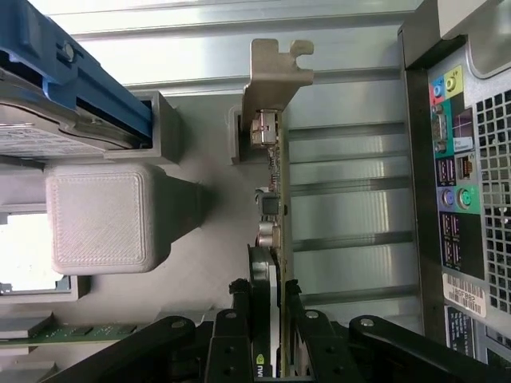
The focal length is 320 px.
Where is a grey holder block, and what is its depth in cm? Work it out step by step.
Location: (100, 215)
Edge pixels: (126, 164), (131, 273)
Apparent size = √((131 − 126)² + (273 − 164)²) = 109 px
Actual size ≈ 2.8 cm
Depth = focal length × actual size / apparent size = 320 × 2.8 / 109 = 8.2 cm
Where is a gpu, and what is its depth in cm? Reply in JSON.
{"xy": [275, 199], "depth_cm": 14.3}
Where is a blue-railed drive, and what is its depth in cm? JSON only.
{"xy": [72, 88], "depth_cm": 9.9}
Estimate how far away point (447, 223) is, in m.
0.20
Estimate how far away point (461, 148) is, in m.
0.18
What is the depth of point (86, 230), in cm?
7.8
